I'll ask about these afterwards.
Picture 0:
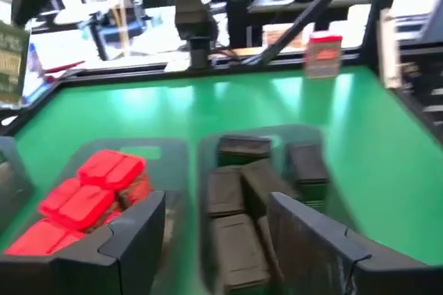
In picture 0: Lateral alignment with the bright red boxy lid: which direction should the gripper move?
left
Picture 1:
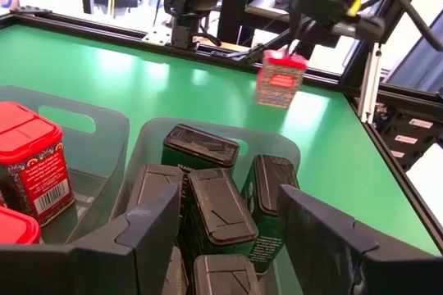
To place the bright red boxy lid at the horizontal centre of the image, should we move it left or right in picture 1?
right
